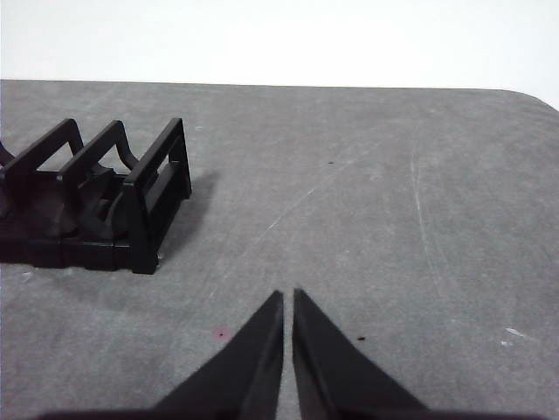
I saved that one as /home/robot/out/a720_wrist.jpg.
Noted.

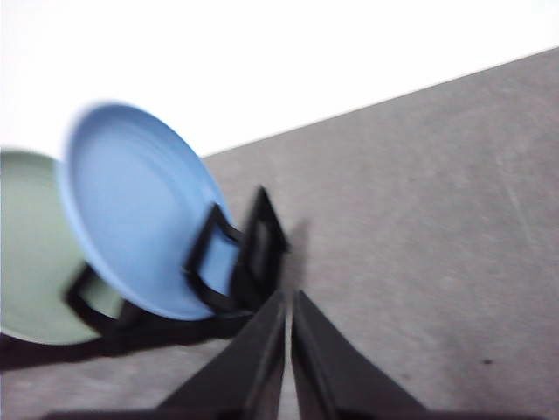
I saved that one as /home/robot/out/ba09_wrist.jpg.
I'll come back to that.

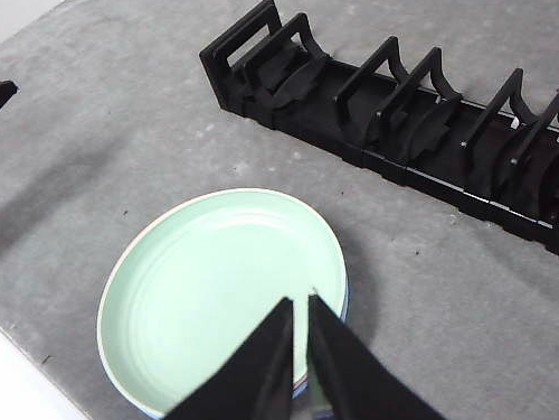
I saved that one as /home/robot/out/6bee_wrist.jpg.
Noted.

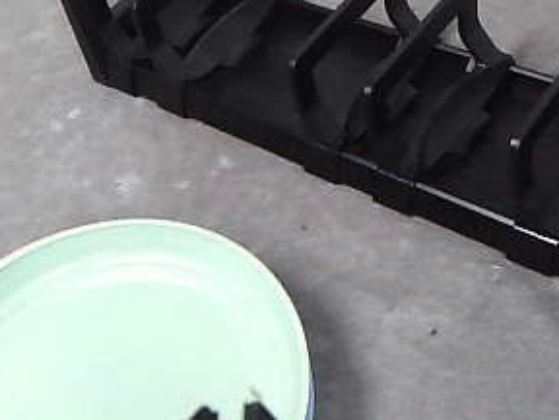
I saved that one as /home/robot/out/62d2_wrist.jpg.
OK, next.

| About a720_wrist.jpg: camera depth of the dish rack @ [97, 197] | 34.0 centimetres |
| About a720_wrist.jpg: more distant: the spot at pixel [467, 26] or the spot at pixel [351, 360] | the spot at pixel [467, 26] |
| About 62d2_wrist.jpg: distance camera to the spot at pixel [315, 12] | 58.2 centimetres |
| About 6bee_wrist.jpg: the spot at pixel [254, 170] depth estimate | 52.9 centimetres |
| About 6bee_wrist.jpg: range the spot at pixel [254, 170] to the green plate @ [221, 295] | 15.1 centimetres |
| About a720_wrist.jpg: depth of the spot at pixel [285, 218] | 35.7 centimetres |
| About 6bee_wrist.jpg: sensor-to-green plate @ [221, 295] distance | 43.1 centimetres |
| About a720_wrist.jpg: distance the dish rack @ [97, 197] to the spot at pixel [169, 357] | 17.1 centimetres |
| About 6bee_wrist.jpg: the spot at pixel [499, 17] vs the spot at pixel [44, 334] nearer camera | the spot at pixel [44, 334] |
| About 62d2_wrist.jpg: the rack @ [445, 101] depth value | 49.8 centimetres |
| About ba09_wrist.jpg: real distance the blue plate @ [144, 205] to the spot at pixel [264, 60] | 41.5 centimetres |
